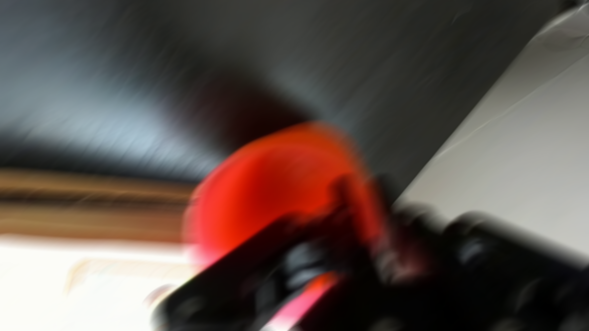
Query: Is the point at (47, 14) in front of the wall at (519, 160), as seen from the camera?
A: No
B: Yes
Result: B: Yes
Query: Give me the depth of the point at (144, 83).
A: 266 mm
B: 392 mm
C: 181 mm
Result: C: 181 mm
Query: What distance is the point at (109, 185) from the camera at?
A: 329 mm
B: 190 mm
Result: B: 190 mm
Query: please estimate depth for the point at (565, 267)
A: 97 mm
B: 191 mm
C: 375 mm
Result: A: 97 mm
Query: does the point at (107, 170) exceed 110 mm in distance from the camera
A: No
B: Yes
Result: B: Yes
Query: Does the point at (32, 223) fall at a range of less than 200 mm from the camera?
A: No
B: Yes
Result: B: Yes
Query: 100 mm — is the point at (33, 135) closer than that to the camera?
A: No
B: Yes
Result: A: No
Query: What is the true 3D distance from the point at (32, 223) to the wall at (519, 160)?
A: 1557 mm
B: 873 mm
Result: B: 873 mm
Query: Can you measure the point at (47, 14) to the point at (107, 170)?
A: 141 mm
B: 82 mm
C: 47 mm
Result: B: 82 mm
